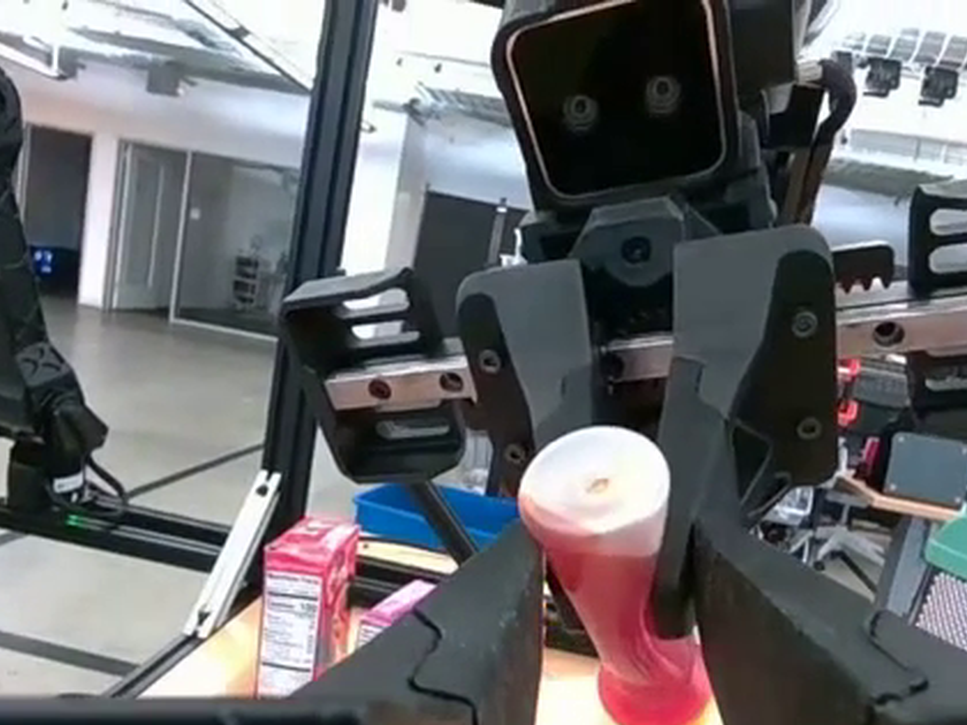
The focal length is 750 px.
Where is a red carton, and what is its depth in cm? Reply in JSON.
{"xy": [311, 553], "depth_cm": 47.5}
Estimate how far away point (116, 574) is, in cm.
245.4
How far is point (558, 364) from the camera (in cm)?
15.1
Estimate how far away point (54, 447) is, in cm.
69.6
